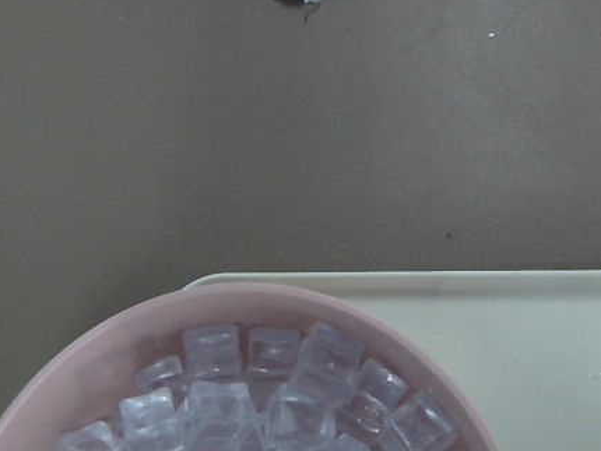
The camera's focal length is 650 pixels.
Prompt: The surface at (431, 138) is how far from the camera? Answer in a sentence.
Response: The camera is 0.353 meters from the surface at (431, 138).

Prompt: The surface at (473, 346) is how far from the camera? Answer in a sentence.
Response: The camera is 0.315 meters from the surface at (473, 346).

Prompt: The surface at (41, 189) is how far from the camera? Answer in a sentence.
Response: The camera is 0.387 meters from the surface at (41, 189).

